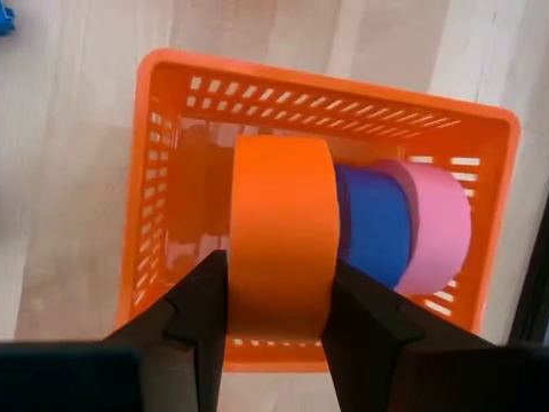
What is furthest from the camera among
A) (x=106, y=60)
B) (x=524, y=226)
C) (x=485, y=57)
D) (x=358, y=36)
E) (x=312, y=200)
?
(x=524, y=226)

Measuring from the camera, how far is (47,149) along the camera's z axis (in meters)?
0.16

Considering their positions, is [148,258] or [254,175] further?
[148,258]

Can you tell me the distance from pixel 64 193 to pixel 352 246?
131 mm

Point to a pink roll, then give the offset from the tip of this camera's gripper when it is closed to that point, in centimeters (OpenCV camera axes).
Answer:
(436, 223), offset (6.2, -1.2, 3.9)

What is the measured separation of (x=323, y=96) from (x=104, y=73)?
10.0 cm

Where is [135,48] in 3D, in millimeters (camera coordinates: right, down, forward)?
(-64, -73, 166)

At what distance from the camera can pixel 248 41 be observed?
0.591ft

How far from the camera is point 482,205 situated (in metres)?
0.17

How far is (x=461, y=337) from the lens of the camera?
0.209 ft

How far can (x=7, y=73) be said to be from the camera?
152mm

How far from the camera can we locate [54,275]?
0.17 m

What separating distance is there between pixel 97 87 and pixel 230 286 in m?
0.13

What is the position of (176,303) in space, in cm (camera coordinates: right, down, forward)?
(-1.9, 1.9, 6.9)

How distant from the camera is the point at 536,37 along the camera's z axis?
228 millimetres

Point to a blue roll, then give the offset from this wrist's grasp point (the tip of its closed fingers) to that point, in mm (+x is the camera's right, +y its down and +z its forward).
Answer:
[370,234], offset (35, -8, 31)

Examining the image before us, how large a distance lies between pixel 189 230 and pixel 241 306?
4.07 inches

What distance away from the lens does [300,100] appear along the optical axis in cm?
14.7

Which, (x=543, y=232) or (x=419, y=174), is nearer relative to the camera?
(x=419, y=174)

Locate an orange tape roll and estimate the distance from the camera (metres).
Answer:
[283,234], 0.083 metres
